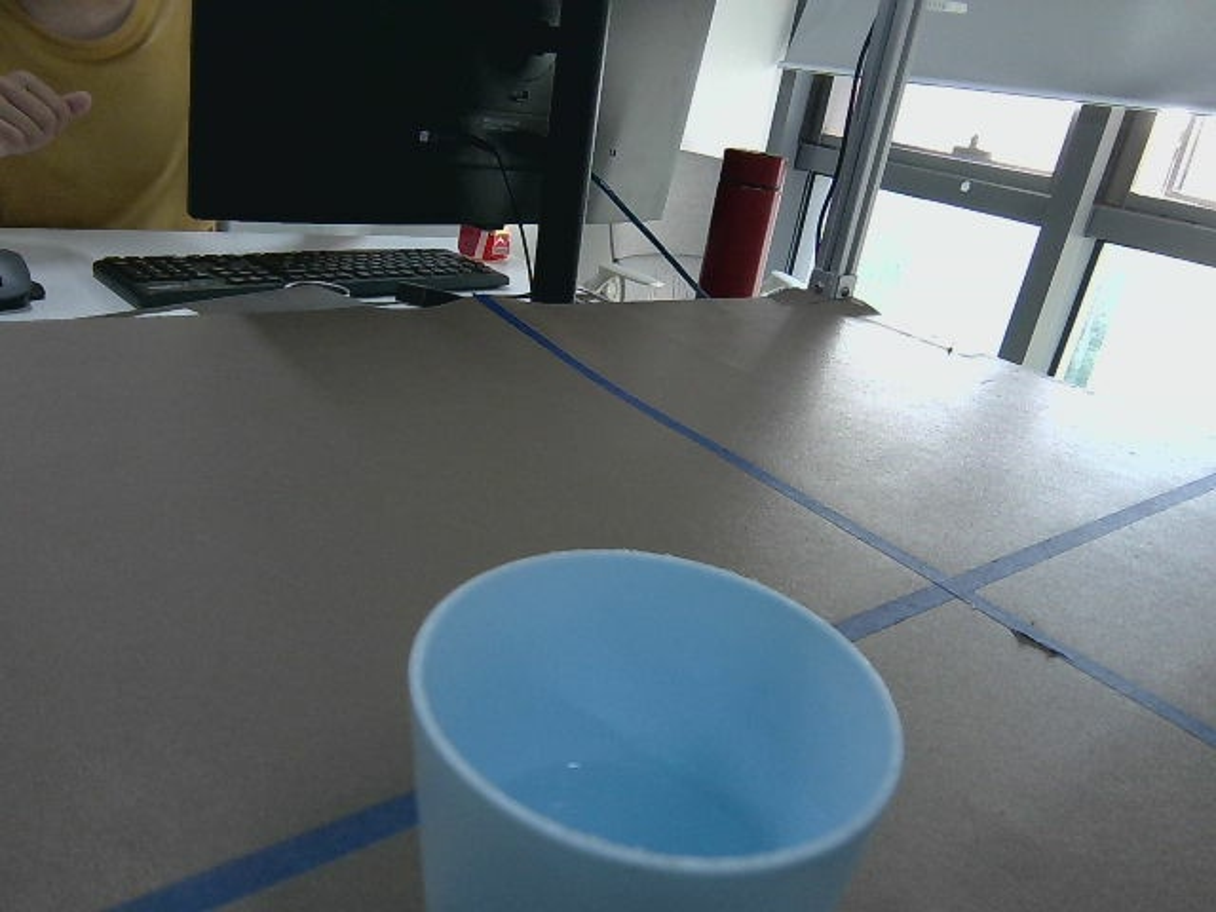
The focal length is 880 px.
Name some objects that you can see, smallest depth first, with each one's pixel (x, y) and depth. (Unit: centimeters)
light blue cup: [595, 730], 18.4 cm
black computer monitor: [487, 113], 71.5 cm
black computer mouse: [18, 287], 76.1 cm
black keyboard: [143, 282], 83.1 cm
red thermos bottle: [747, 198], 85.2 cm

